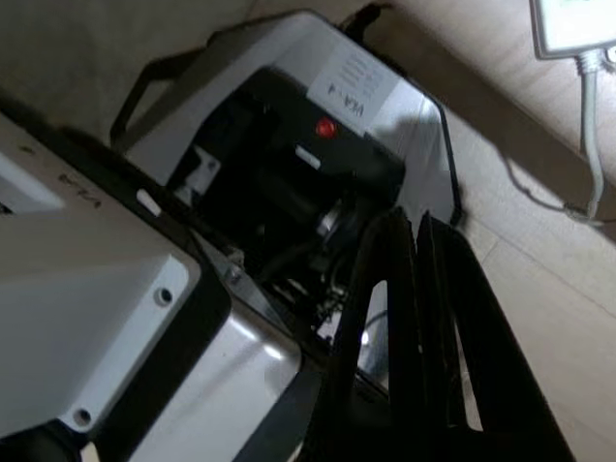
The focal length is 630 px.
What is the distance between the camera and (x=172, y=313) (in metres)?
0.37

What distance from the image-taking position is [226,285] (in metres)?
0.38

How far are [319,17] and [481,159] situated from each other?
1.334 ft

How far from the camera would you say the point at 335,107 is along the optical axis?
0.95 meters

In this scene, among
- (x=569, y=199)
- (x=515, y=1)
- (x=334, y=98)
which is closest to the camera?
(x=515, y=1)

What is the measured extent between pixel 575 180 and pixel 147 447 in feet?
3.07

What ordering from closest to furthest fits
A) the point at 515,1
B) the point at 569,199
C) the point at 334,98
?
the point at 515,1 → the point at 334,98 → the point at 569,199

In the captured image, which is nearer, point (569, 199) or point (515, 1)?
point (515, 1)

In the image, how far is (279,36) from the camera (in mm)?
969

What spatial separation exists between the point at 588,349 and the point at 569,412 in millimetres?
138

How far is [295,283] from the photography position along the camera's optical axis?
3.738 ft

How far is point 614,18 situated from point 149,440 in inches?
14.22

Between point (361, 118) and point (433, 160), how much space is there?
4.93 inches

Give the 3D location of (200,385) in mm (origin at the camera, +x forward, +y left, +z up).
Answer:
(381, 64, -93)

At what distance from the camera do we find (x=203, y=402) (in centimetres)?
38.3

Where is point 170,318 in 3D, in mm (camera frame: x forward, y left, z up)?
(376, 80, -52)

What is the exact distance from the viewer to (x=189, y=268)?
36.9cm

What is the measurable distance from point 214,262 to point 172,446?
11.7cm

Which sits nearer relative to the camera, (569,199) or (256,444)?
(256,444)

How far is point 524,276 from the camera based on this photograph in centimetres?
115.8

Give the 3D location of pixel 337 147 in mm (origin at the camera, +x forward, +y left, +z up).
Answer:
(993, -48, 130)

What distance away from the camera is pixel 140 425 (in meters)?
0.39
